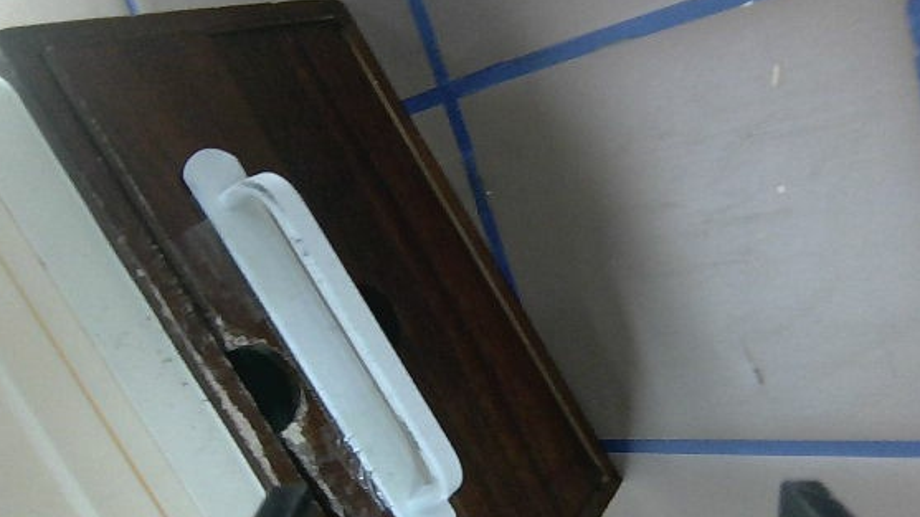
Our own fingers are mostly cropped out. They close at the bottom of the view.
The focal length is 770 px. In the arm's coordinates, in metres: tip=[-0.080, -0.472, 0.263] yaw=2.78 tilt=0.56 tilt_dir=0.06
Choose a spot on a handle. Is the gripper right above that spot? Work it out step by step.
Handle: at (279, 248)
Where the gripper would land: (803, 181)
Gap right in the image ≈ -0.180 m
Gap up in the image ≈ -0.013 m
Image right, in the arm's axes = (cos(yaw), sin(yaw)) = (cos(2.78), sin(2.78)) = (-0.935, 0.354)
Image up, in the arm's axes = (-sin(yaw), cos(yaw)) = (-0.354, -0.935)
Move = gap right * image right + gap up * image up = -0.180 * (-0.935, 0.354) + (-0.013) * (-0.354, -0.935) = (0.173, -0.052) m
Goal = tip + move = (-0.080, -0.472) + (0.173, -0.052) = (0.093, -0.524) m
Distance to move = sqrt(0.173^2 + (-0.052)^2) = 0.181 m
Lined up (within 0.02 m)? 0.181 >= 0.02, so no
